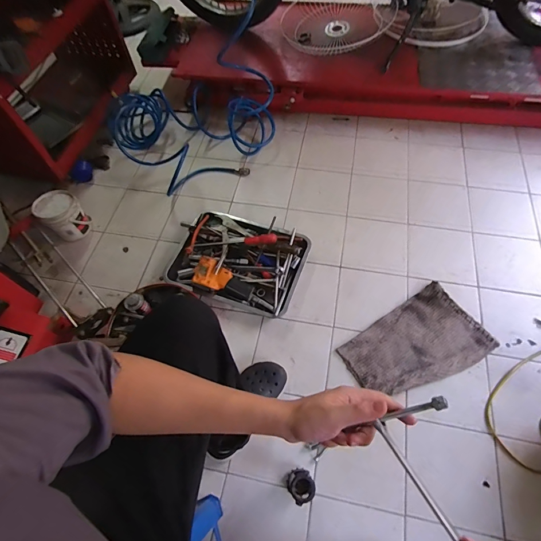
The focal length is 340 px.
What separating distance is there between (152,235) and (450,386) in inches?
38.41

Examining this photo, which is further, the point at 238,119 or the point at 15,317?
the point at 238,119

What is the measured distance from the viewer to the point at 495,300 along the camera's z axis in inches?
38.33

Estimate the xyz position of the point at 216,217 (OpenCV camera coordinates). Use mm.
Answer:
(-172, -168, 1087)

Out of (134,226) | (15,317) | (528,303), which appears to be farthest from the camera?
(134,226)

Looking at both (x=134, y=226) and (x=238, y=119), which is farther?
(x=238, y=119)

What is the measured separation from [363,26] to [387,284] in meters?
1.05

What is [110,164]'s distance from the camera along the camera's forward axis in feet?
4.26

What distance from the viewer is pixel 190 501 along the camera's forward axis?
0.46m

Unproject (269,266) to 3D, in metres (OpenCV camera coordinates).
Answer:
(-0.004, -0.013, 1.001)

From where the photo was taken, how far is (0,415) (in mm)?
260

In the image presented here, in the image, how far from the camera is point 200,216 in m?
1.08

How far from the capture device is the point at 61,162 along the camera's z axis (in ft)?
4.14

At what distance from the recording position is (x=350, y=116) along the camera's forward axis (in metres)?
1.39

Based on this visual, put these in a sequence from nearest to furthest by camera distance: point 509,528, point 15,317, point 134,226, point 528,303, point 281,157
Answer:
1. point 509,528
2. point 15,317
3. point 528,303
4. point 134,226
5. point 281,157

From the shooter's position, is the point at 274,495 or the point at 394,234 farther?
the point at 394,234

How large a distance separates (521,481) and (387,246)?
2.155 feet

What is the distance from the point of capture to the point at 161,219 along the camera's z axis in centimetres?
117.3

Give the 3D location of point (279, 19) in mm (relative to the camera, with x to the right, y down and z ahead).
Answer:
(39, -1030, 1409)

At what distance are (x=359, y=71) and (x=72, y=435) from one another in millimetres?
1374

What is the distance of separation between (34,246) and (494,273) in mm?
1411

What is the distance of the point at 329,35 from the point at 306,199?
2.392 feet

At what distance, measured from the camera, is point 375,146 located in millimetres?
1304
